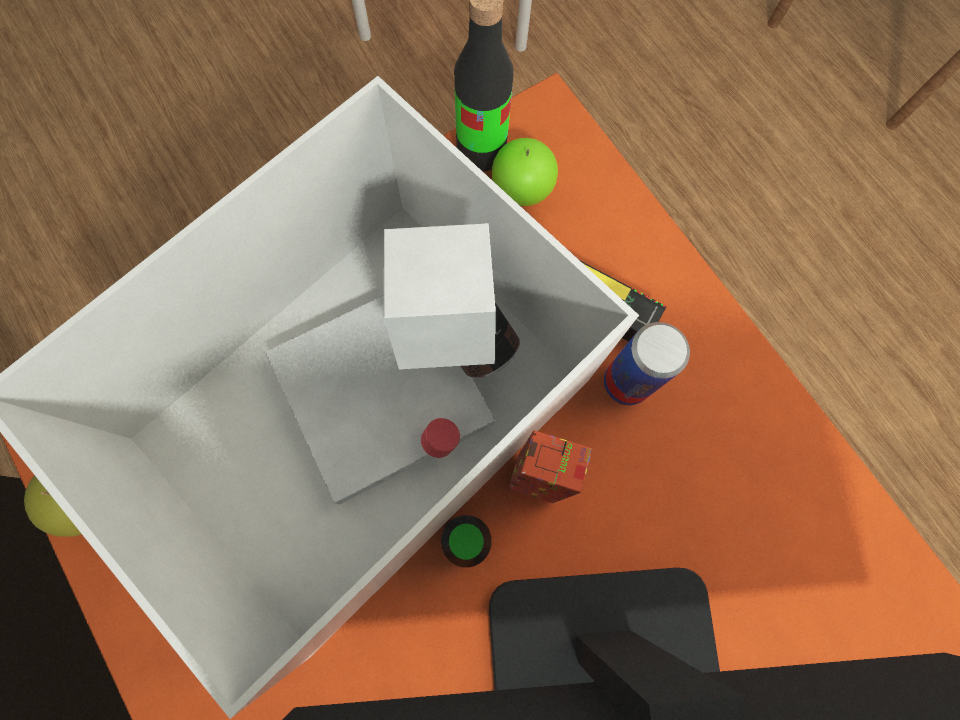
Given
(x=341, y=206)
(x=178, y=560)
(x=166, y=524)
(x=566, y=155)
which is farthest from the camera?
(x=566, y=155)

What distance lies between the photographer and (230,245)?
0.565m

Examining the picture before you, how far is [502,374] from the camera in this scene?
0.710 metres

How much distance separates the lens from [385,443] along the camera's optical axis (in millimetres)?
662

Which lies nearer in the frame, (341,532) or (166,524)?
(166,524)

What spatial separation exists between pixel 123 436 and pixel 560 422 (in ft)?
1.496

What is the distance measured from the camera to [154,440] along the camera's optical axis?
2.249ft

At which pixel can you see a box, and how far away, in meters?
(368, 400), 0.673 meters

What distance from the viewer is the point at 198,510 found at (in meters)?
0.668

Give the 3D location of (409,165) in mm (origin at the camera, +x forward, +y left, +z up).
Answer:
(637, 69, 191)

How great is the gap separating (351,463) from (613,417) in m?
0.282

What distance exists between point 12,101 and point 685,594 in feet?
5.833

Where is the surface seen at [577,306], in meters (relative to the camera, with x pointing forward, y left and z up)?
(0.567, -0.085, 0.047)

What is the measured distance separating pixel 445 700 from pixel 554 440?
0.756ft

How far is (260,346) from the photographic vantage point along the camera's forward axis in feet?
2.343

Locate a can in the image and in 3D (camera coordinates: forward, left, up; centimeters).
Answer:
[647, 363], at (58.0, -15.0, -0.3)

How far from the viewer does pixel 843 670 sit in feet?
1.731

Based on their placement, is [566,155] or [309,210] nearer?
[309,210]

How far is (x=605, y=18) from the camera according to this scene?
5.284ft
